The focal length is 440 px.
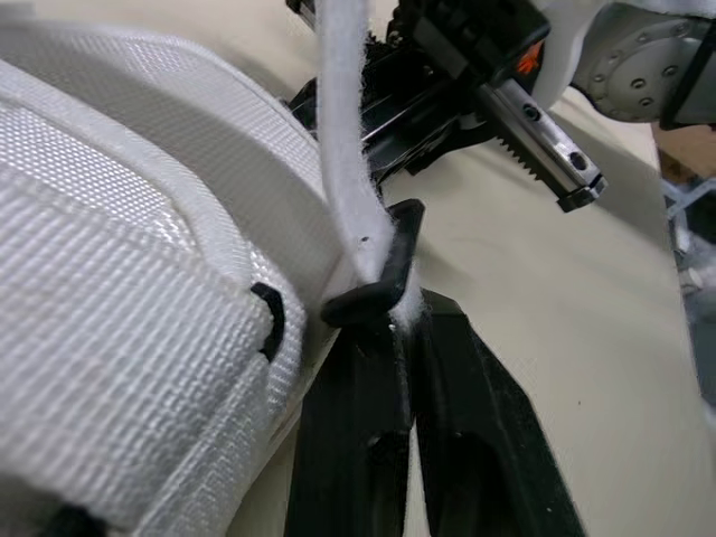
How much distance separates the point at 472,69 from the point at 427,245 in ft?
0.224

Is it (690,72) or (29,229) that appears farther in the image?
(690,72)

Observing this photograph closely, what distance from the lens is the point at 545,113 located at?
0.422 ft

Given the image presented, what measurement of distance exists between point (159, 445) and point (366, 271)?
39mm

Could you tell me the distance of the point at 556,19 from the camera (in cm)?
13.3

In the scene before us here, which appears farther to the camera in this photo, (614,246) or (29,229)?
(614,246)

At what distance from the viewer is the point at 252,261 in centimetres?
7.6

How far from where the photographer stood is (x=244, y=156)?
8.5 cm

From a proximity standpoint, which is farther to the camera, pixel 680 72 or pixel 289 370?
pixel 680 72

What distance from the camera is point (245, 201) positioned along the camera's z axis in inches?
3.30

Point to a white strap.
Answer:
[340,135]

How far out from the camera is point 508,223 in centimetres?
19.6

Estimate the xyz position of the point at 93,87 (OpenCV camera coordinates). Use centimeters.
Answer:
(-5.6, -3.8, 9.1)

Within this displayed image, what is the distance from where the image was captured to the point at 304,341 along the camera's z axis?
77mm

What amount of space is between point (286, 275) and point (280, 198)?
0.015 metres

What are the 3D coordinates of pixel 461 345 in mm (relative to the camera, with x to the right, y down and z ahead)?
(16, 12, 71)

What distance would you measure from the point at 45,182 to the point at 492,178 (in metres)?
0.186

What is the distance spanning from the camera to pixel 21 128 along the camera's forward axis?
6.7 centimetres
